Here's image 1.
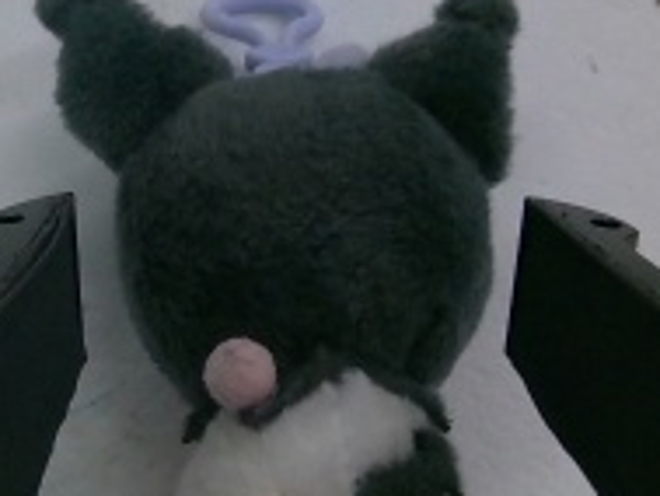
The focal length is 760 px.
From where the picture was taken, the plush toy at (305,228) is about 0.107 m away.
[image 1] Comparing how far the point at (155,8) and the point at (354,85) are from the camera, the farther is the point at (155,8).
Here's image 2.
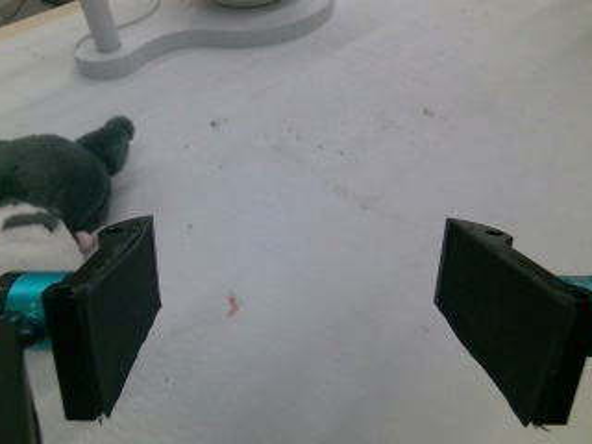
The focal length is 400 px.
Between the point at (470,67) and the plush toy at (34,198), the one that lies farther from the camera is the point at (470,67).
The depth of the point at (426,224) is 0.218 m.
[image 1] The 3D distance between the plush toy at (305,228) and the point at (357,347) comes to 0.018 m.
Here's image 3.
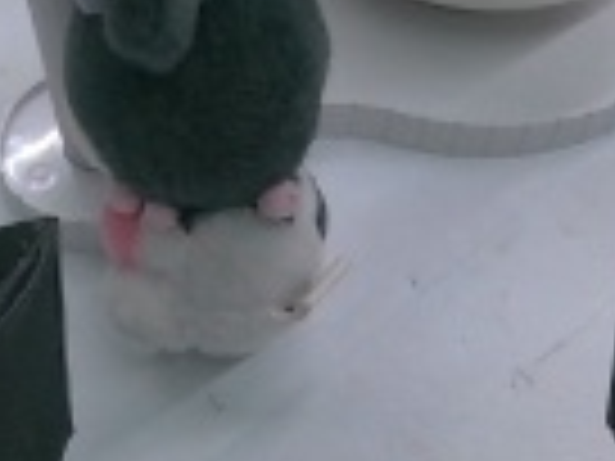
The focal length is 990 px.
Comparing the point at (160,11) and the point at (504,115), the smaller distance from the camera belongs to the point at (160,11).
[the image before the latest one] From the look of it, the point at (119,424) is 0.150 m from the camera.
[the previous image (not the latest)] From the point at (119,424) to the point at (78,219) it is 0.090 m.
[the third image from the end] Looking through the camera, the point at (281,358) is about 0.104 m away.
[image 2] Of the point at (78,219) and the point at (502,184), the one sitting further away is the point at (502,184).
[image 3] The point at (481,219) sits 0.287 m from the camera.
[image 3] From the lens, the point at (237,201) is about 0.219 m away.
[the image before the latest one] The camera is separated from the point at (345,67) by 0.315 m.
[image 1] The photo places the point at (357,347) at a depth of 0.108 m.
